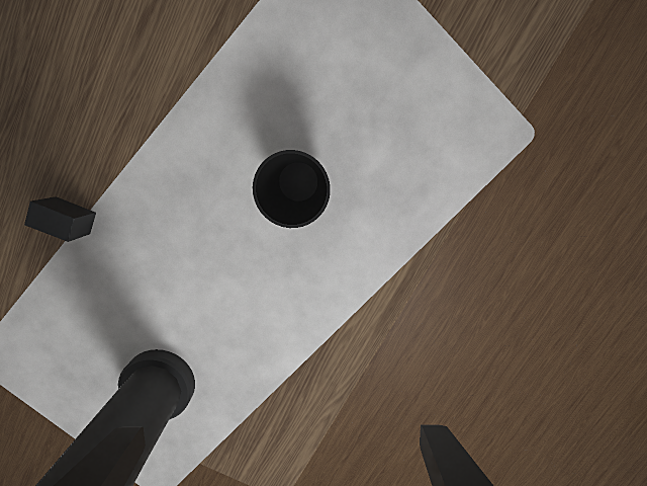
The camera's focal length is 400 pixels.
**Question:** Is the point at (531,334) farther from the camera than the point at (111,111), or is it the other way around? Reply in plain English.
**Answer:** Looks like the point at (531,334).

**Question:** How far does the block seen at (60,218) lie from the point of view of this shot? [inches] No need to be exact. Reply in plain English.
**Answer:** 16 inches, roughly.

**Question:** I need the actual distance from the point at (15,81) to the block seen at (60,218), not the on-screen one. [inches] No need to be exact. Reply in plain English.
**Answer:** Somewhere around 6 inches.

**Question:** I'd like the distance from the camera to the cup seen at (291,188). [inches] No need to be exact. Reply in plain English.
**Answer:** 18 inches from the camera.

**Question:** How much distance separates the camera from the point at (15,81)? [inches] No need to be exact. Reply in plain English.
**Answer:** The depth is 17 inches.

